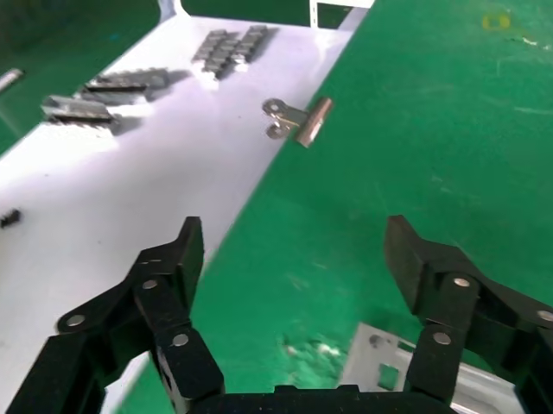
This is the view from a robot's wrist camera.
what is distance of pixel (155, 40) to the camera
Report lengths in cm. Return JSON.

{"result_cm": 72.9}

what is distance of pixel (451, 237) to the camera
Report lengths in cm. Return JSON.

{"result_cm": 28.4}

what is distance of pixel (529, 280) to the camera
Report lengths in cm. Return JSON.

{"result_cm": 25.8}

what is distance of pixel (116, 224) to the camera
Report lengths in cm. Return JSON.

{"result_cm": 46.3}

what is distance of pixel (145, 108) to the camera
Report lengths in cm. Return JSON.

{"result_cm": 59.6}

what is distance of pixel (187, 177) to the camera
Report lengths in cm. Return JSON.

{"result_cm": 49.9}

